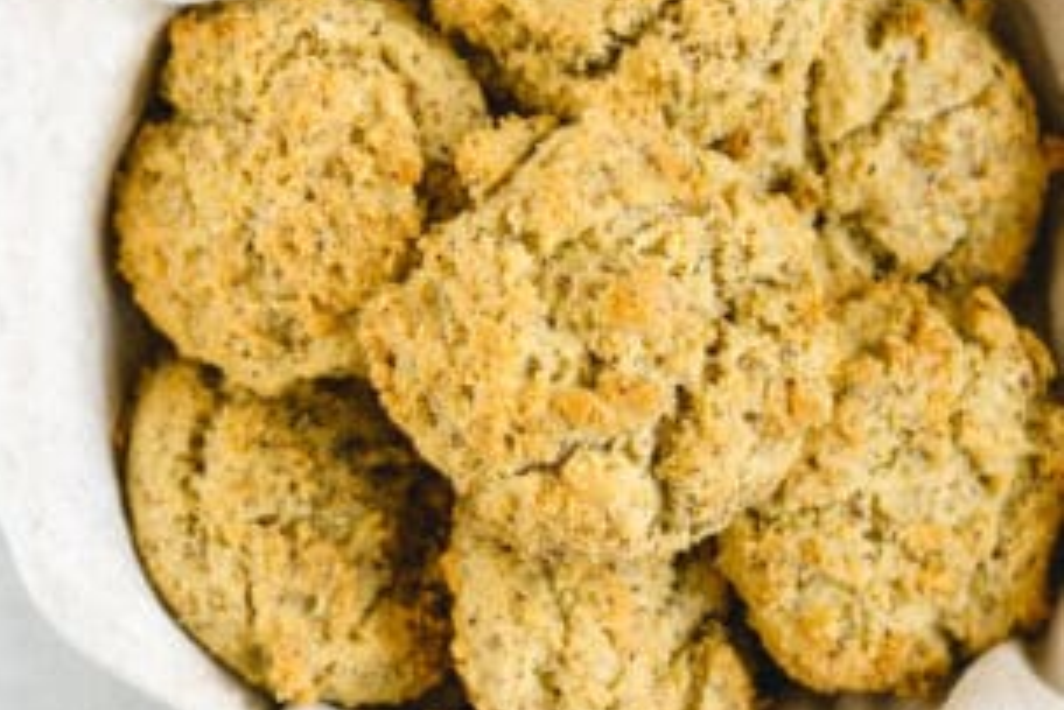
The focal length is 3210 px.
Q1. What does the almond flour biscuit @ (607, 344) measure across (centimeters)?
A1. Close to 6.8cm.

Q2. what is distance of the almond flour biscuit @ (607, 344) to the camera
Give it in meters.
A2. It's roughly 0.483m from the lens.

